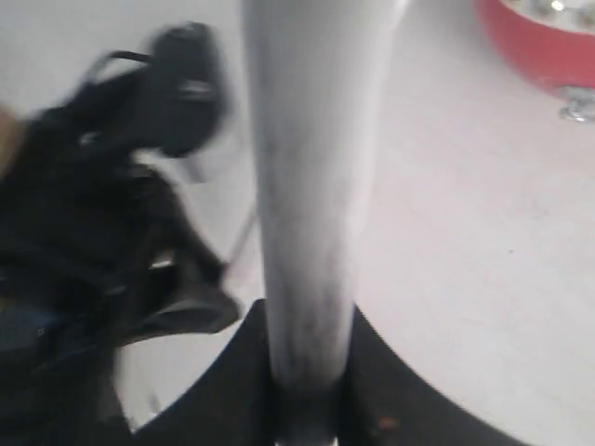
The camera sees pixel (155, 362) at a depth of 37.7 cm.
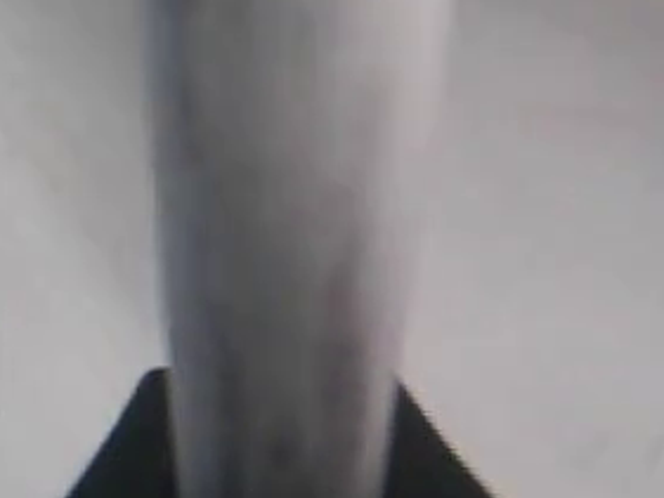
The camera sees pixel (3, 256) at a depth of 20.2 cm.
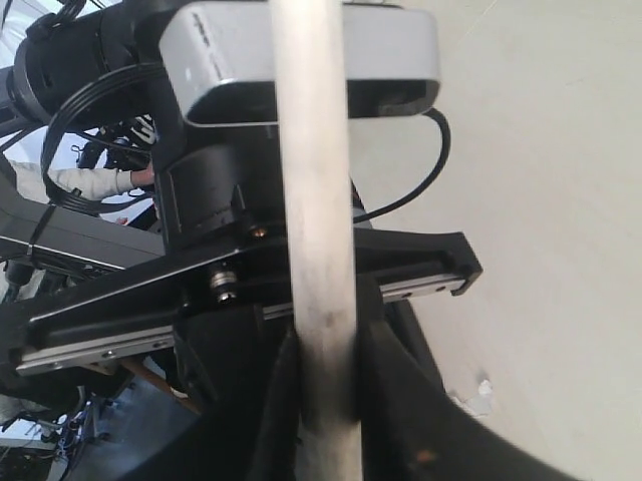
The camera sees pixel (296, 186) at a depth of 9.7 cm.
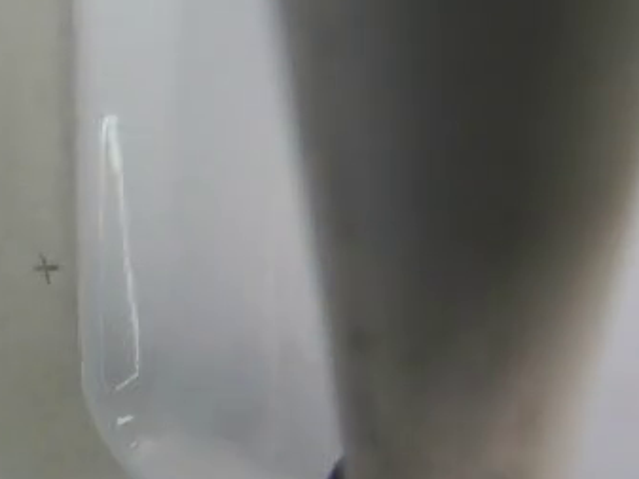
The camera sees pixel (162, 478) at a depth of 26.5 cm.
